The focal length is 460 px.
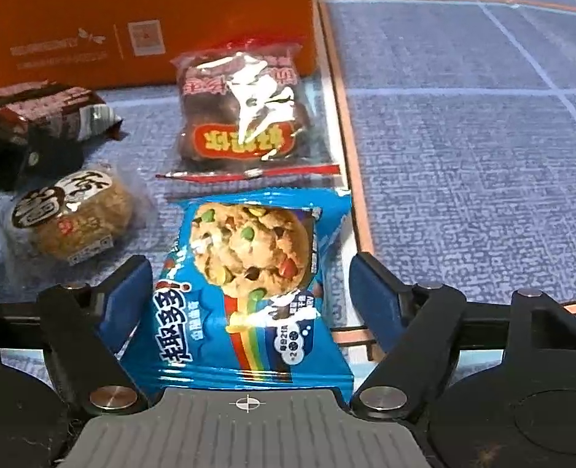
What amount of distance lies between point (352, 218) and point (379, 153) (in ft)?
0.152

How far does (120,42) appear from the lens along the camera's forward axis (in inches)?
9.71

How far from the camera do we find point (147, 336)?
124 millimetres

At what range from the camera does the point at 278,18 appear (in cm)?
24.0

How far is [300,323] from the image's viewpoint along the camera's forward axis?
4.82 inches

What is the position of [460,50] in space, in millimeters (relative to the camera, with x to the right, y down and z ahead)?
(125, -126, 292)

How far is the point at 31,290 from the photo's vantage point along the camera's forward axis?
169mm

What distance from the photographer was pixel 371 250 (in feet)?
0.597

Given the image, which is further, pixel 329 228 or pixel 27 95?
pixel 27 95

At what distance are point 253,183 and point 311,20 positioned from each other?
109 mm

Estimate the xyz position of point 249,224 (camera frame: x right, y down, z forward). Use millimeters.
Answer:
(-13, -3, 152)

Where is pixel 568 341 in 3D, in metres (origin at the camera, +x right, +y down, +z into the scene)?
(0.053, 0.022, 0.074)

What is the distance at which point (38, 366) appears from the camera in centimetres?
13.6

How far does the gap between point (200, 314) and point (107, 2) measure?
0.200 m

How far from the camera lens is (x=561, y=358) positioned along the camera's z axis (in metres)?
0.065

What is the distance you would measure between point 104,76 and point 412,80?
7.73 inches

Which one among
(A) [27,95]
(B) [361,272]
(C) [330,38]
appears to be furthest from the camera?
(C) [330,38]

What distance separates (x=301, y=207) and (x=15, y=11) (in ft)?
0.737

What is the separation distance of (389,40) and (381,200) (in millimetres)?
163

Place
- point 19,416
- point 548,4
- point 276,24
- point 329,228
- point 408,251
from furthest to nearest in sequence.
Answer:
point 548,4 → point 276,24 → point 408,251 → point 329,228 → point 19,416

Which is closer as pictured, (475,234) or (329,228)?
(329,228)

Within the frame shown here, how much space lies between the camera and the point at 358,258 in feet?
0.432

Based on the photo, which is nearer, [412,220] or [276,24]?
[412,220]
